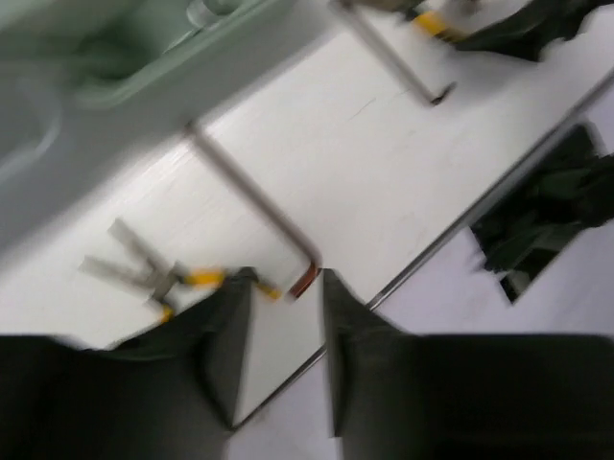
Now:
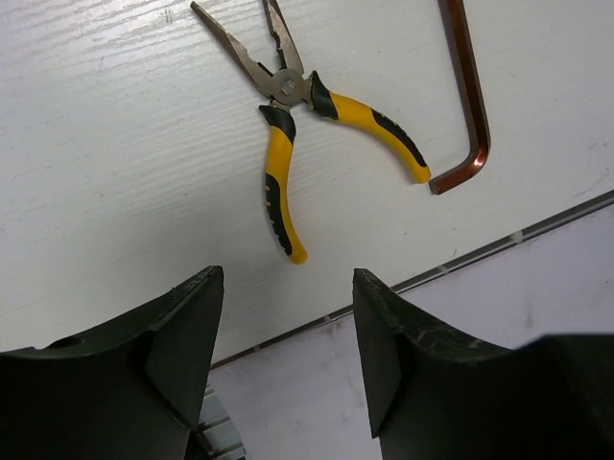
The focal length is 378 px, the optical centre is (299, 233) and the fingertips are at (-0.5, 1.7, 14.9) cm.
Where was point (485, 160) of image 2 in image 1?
[322, 262]
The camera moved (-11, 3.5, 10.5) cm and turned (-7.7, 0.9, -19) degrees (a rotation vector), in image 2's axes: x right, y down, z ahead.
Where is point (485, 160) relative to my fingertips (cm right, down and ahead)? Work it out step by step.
Match in image 1: (322, 262)
Lens distortion: small
With the camera's turn undone = (322, 262) rotated by (7.7, -0.9, 19) degrees = (314, 217)
Shift in x = 314 - 485 = -171 px
Pixels from centre = 314 - 299 = 15 px
Depth = (focal length * move right - pixels from centre * move ahead) / shift = (378 * (-11) - 15 * 10.5) / (-171) = (-4158 - 157.5) / (-171) = -4315.5 / (-171) = 25.2 cm
Right of the camera ~ 12.6 cm
Down from the camera ~ -5.0 cm
Offset = (right, down, depth) - fingertips = (12.6, -5.0, 25.2) - (-0.5, 1.7, 14.9) = (13.1, -6.7, 10.3) cm
Would the fingertips close on that exact spot? no
